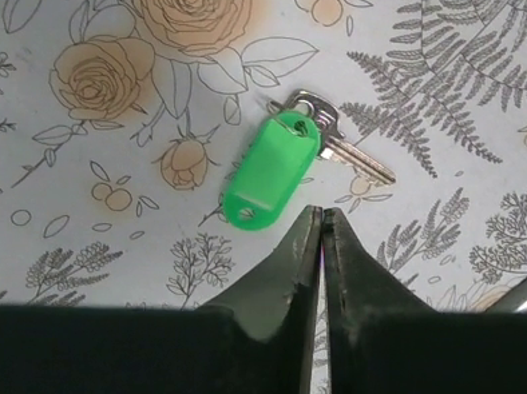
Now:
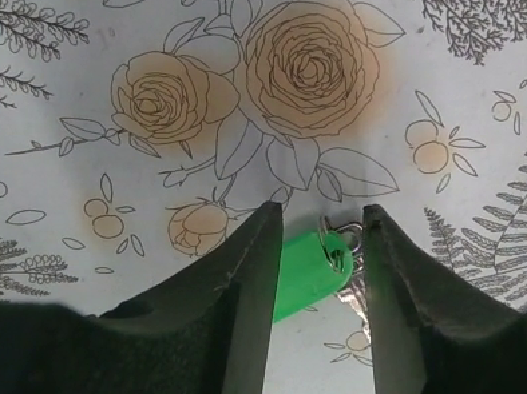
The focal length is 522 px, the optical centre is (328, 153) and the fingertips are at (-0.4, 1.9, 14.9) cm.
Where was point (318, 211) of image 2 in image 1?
[265, 101]
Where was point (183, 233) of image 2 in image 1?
[176, 174]
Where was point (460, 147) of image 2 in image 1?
out of view
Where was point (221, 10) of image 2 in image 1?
out of view
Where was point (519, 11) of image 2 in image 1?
out of view
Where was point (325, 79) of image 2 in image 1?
out of view
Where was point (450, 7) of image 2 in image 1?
out of view
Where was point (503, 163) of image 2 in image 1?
out of view
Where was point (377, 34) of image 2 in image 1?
out of view
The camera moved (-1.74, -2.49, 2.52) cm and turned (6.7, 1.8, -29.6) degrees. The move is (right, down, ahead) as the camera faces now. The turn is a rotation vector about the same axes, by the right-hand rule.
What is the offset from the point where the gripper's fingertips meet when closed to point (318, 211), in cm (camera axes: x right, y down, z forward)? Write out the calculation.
Match in image 1: (265, 101)
Lens distortion: small
Corrected for the turn = (265, 101) rotated by (-6.7, -1.8, 29.6) degrees = (268, 131)
Parallax in y = 131 - 211 = -80 px
Pixels from centre = 131 - 153 = -22 px
Depth = (focal length · move down - pixels from centre · move ahead) / parallax = (522 · (-2.49) - (-22) · 2.52) / (-80) = (-1299.78 - (-55.44)) / (-80) = -1244.34 / (-80) = 15.6 cm
Right of the camera = (x - centre x) · depth / focal length = (318 - 328) · 15.6 / 522 = -0.3 cm
Down from the camera = (y - centre y) · depth / focal length = (211 - 153) · 15.6 / 522 = 1.7 cm
From the fingertips = (right, down, depth) - fingertips = (-0.3, 1.7, 15.6) - (-0.4, 1.9, 14.9) = (0.1, -0.2, 0.7) cm
Is that point where the fingertips would close? yes
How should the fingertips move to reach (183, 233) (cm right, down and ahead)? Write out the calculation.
Match in image 1: (176, 174)
Lens distortion: small
Corrected for the turn = (176, 174) rotated by (-6.7, -1.8, 29.6) degrees = (152, 150)
Parallax in y = 150 - 233 = -83 px
Pixels from centre = 150 - 153 = -3 px
Depth = (focal length · move down - pixels from centre · move ahead) / parallax = (522 · (-2.49) - (-3) · 2.52) / (-83) = (-1299.78 - (-7.56)) / (-83) = -1292.22 / (-83) = 15.6 cm
Right of the camera = (x - centre x) · depth / focal length = (183 - 328) · 15.6 / 522 = -4.3 cm
Down from the camera = (y - centre y) · depth / focal length = (233 - 153) · 15.6 / 522 = 2.4 cm
From the fingertips = (right, down, depth) - fingertips = (-4.3, 2.4, 15.6) - (-0.4, 1.9, 14.9) = (-3.9, 0.5, 0.7) cm
Is that point where the fingertips would close? maybe
